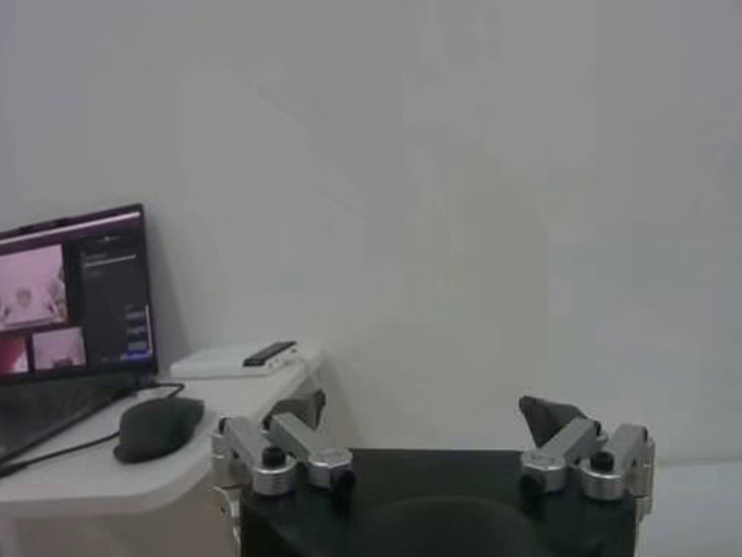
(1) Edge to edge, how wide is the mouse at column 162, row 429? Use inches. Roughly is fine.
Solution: 3 inches.
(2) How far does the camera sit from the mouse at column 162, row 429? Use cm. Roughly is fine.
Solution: 45 centimetres.
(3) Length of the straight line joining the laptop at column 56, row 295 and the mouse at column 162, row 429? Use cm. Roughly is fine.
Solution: 45 centimetres.
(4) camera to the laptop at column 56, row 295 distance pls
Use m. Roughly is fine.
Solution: 0.75 metres.
